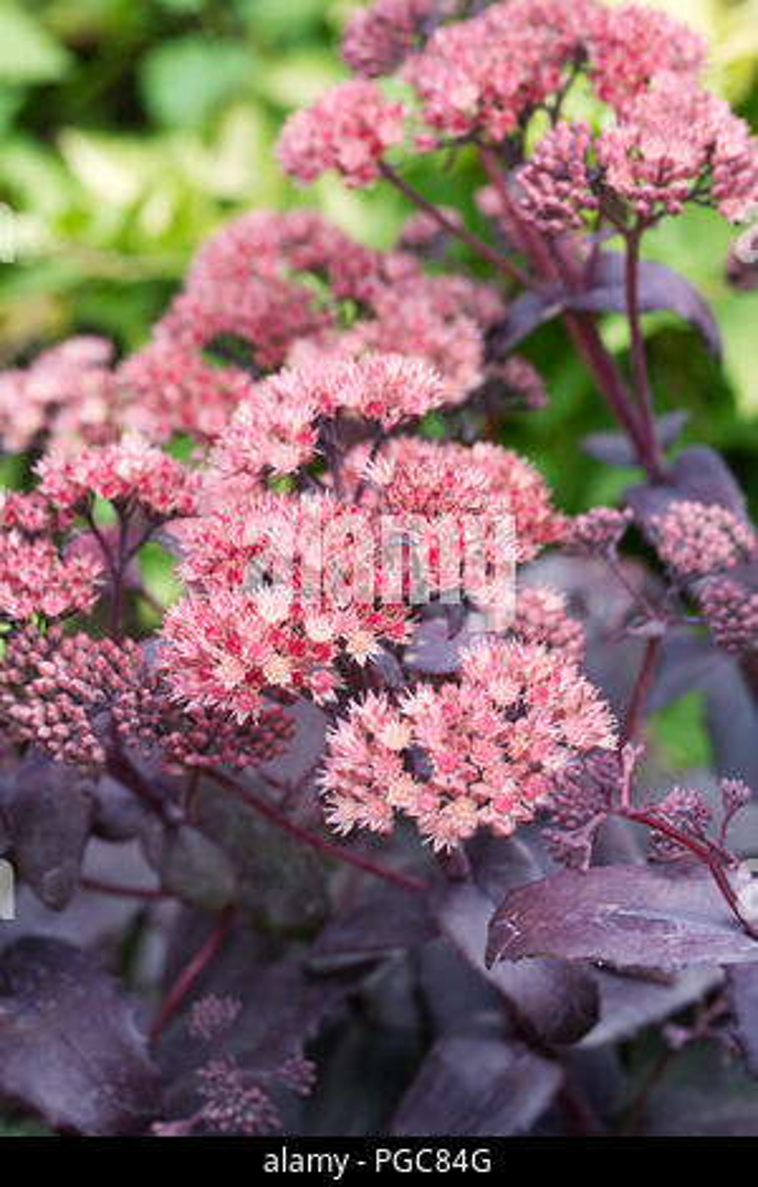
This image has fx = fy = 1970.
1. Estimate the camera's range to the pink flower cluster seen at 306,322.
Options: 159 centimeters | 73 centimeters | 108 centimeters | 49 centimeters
49 centimeters
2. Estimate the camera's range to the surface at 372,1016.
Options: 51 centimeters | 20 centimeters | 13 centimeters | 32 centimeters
51 centimeters
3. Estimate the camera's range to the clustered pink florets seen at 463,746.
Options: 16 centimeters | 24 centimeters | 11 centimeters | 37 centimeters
37 centimeters
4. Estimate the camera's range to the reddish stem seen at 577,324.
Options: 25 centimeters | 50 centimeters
50 centimeters
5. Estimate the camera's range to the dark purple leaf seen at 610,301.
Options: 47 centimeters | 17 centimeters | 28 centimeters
47 centimeters
